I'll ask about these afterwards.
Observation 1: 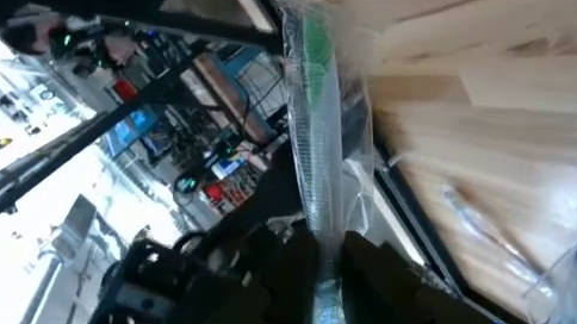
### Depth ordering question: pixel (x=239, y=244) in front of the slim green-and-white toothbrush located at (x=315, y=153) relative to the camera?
No

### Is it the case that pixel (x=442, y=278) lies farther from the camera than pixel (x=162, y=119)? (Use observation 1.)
No

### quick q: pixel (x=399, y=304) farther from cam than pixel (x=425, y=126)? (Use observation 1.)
No

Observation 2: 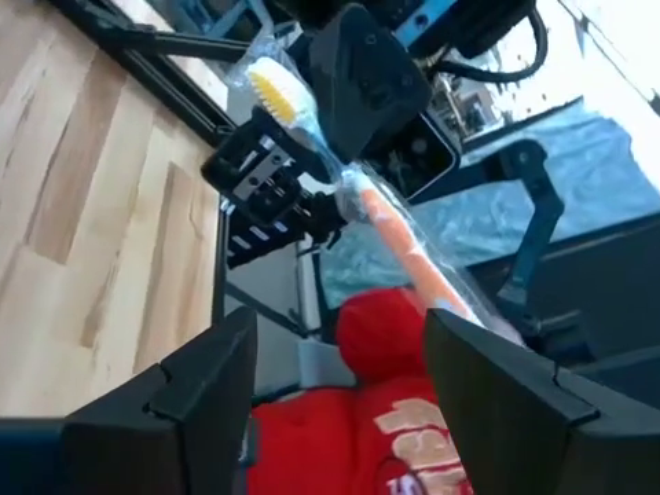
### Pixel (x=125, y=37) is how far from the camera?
53.2 cm

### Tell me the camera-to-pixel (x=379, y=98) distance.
20.9 cm

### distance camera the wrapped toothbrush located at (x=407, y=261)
16.2 cm

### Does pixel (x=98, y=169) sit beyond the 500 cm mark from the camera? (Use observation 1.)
No

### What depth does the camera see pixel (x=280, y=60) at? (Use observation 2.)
17.4 cm

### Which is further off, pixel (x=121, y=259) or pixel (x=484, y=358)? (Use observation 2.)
Pixel (x=121, y=259)

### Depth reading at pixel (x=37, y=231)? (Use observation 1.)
317.0 cm

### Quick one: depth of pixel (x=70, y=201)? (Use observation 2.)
40.8 cm

